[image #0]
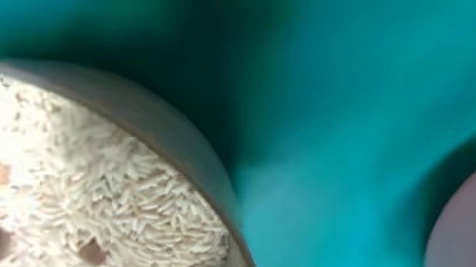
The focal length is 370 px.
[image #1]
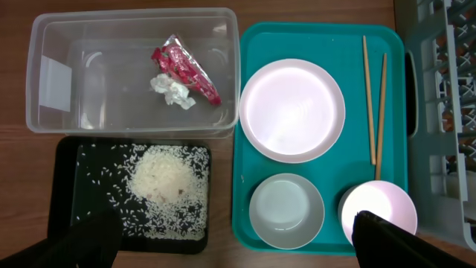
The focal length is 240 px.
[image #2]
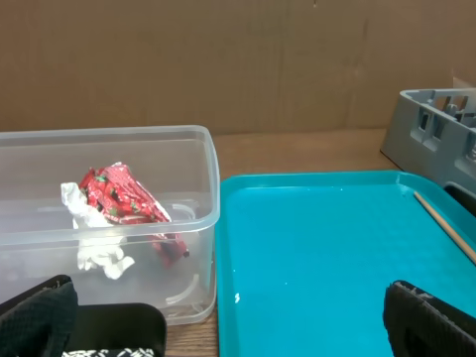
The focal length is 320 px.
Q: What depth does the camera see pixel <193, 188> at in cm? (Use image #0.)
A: Approx. 11.5 centimeters
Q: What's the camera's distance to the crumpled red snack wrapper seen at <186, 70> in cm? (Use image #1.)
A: Approx. 39.0 centimeters
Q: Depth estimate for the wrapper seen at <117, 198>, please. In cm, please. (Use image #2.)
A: Approx. 30.9 centimeters
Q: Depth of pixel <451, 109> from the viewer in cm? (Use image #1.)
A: Approx. 35.3 centimeters
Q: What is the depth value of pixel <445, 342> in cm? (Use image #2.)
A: Approx. 7.1 centimeters
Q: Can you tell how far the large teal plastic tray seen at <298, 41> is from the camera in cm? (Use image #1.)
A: Approx. 45.6 centimeters
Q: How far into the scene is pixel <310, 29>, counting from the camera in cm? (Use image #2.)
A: Approx. 54.6 centimeters
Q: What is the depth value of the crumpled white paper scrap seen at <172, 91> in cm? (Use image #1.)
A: Approx. 40.7 centimeters
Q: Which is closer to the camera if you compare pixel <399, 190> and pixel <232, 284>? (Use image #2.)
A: Pixel <232, 284>
